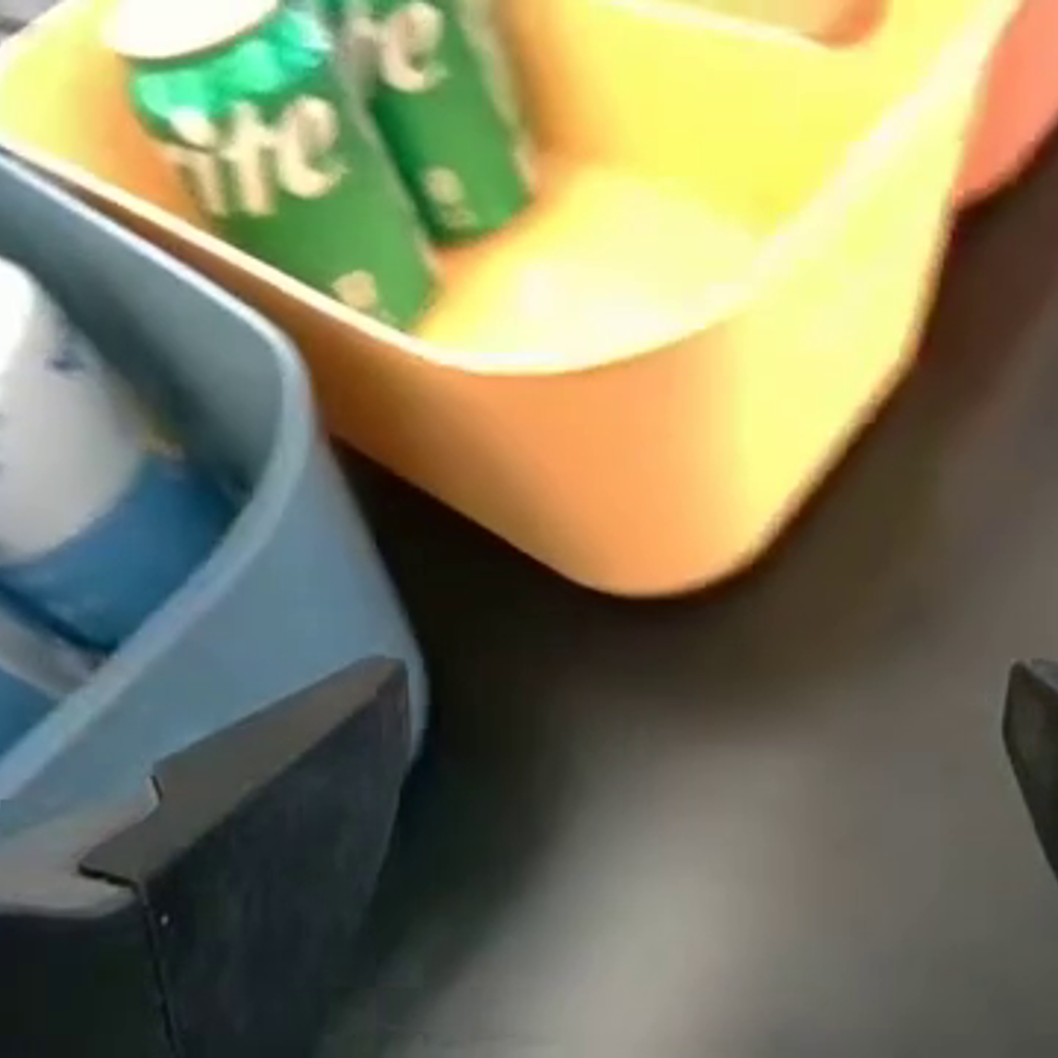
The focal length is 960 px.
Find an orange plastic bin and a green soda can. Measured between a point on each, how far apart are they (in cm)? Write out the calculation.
Orange plastic bin: at (633, 383), depth ~ 19.1 cm
Green soda can: at (254, 119), depth ~ 28.5 cm
Gap in the image plane ~ 14.8 cm
Depth gap = 28.5 - 19.1 = 9.4 cm
Distance = sqrt(gap in the image plane**2 + depth gap**2) = sqrt(14.8**2 + 9.4**2) = 17.5 cm
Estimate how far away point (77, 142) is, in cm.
31.3
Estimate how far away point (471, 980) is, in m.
0.234
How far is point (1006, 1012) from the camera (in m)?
0.210
